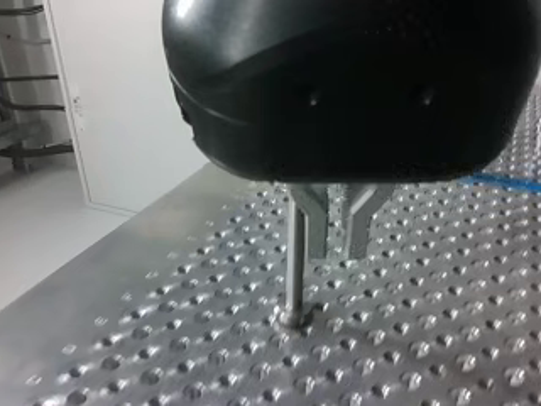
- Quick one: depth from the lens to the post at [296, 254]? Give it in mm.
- 229 mm
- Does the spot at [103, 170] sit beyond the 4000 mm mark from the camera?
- No
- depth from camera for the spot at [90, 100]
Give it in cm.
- 157.0 cm
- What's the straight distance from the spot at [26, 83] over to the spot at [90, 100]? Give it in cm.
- 49.6 cm
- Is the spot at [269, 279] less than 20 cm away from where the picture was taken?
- No
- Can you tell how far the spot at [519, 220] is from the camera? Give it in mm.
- 330 mm
